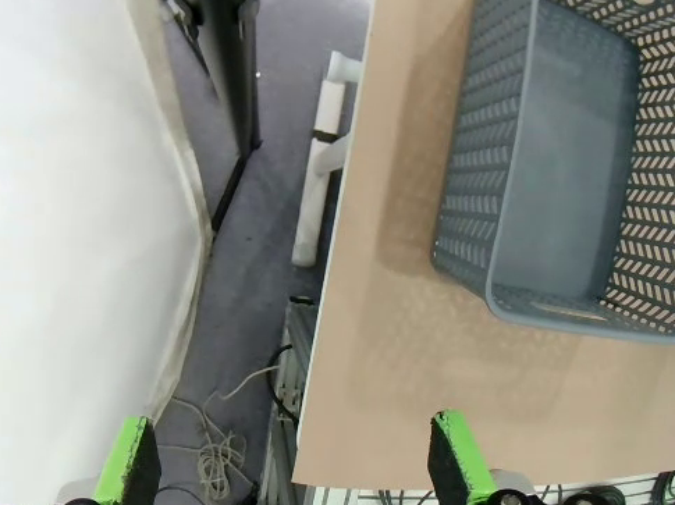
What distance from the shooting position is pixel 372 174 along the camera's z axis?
0.418 m

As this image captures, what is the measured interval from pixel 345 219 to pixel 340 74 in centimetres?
92.9

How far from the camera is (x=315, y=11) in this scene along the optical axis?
4.047 ft

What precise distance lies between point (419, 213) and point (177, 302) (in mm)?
840

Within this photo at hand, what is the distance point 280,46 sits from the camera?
4.045ft

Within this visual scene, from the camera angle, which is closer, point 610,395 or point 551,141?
point 551,141

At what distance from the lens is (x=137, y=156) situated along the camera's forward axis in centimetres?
79.3

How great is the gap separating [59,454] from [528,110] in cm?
60.4

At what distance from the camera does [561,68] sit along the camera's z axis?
1.420 feet

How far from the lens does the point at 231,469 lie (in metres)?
1.341

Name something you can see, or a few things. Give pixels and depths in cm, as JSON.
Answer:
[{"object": "basket", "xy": [590, 141], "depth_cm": 44.8}]

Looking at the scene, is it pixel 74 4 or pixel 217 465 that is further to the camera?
pixel 217 465

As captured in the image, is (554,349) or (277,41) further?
(277,41)

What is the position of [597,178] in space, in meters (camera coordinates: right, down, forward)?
(0.259, -0.076, 0.454)

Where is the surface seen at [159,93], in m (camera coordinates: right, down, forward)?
(-0.432, -0.394, 1.147)

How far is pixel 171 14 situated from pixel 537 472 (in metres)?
1.262

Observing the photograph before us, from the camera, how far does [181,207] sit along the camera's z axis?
104.7 centimetres

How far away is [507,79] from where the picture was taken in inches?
12.76
